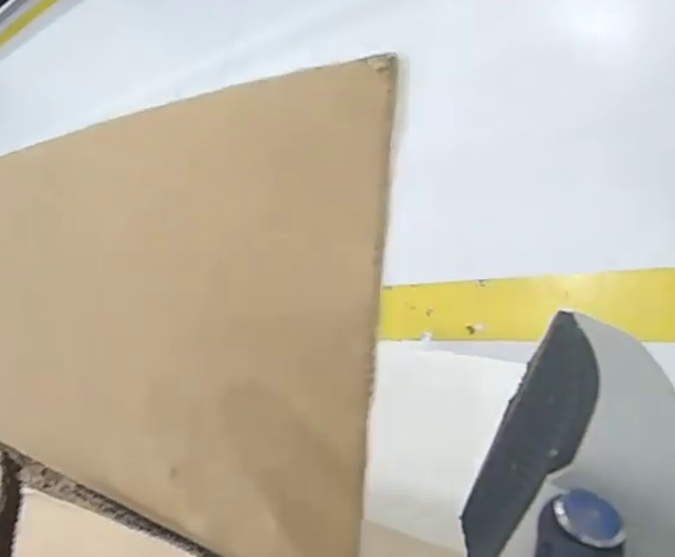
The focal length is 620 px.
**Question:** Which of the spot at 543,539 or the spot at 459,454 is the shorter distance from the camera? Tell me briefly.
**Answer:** Looks like the spot at 543,539.

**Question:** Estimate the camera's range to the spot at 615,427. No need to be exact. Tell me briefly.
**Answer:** The depth is 8 centimeters.

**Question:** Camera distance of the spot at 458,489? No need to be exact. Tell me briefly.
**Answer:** Estimated at 29 centimeters.

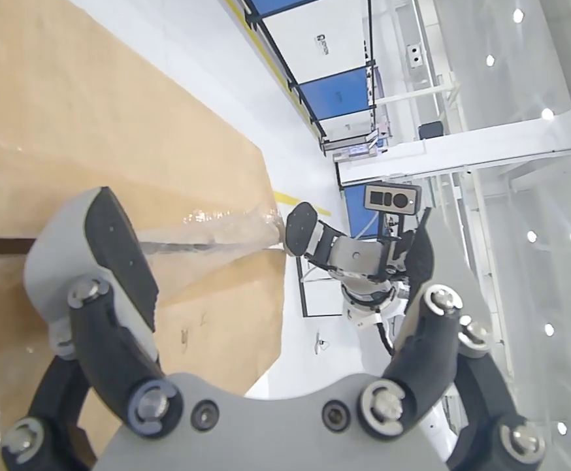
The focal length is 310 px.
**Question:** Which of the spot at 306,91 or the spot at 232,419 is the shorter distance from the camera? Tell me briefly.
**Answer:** Looks like the spot at 232,419.

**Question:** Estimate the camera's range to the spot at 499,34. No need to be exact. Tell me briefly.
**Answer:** The depth is 486 centimeters.

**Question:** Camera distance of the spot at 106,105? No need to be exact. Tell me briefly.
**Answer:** Estimated at 15 centimeters.

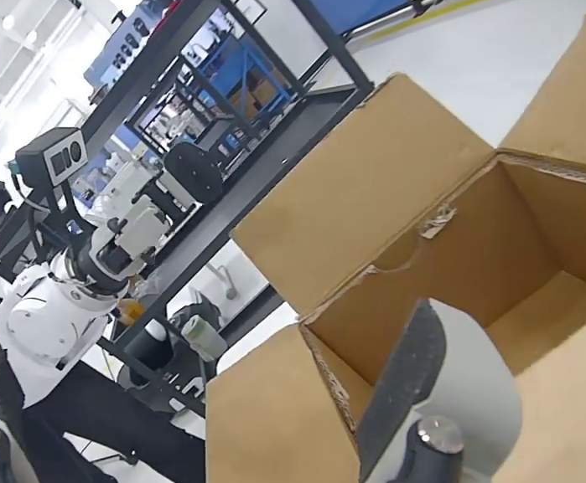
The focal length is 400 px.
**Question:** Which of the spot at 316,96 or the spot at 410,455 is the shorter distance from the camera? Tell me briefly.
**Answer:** Looks like the spot at 410,455.

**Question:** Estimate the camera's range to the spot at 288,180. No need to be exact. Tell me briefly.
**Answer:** The depth is 42 centimeters.

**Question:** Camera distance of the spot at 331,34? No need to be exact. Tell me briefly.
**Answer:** Estimated at 75 centimeters.

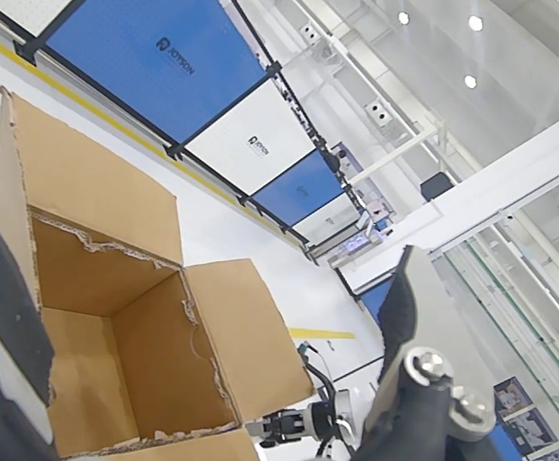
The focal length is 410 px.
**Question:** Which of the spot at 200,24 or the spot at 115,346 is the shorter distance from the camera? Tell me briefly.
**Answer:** Looks like the spot at 115,346.

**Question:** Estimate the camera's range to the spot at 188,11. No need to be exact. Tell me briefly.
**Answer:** The depth is 236 centimeters.

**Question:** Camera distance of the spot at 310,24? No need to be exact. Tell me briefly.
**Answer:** Estimated at 631 centimeters.

